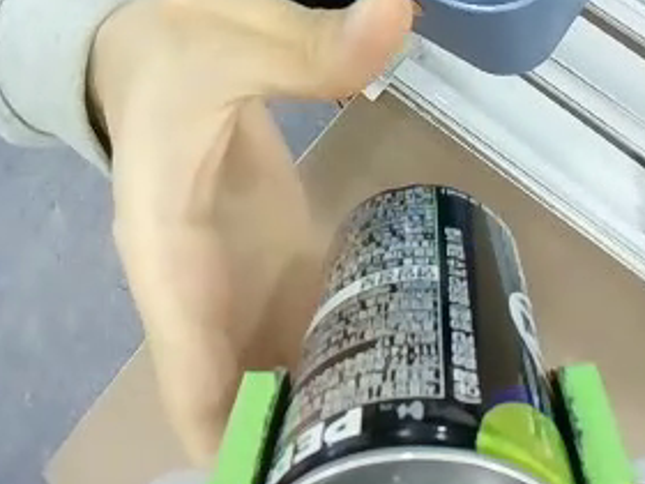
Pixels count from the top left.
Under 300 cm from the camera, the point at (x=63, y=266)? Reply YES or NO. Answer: YES
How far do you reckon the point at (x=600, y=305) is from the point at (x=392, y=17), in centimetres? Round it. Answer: 41
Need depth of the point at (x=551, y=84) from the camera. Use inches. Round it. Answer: 24
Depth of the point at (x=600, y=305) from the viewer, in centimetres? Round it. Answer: 57
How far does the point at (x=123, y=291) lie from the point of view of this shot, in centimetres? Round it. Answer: 169
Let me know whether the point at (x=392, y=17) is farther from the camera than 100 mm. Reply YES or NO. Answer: YES
